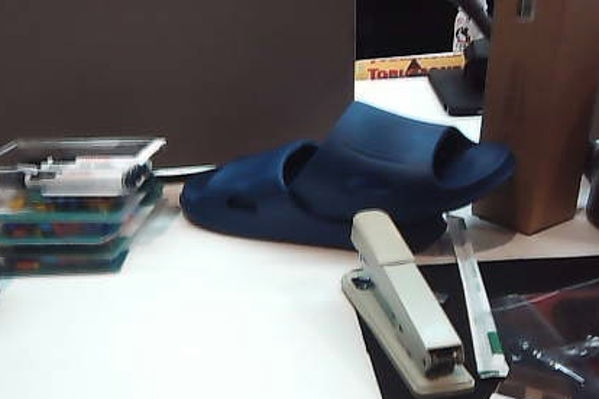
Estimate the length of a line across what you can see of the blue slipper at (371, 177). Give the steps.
Actual size ≈ 26.1 cm
Endpoints: (227, 162), (490, 190)
Apparent size = √((490 − 227)² + (190 − 162)²) = 264 px
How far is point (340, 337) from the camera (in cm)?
47.5
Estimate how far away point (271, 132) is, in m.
0.78
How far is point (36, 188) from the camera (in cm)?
64.8
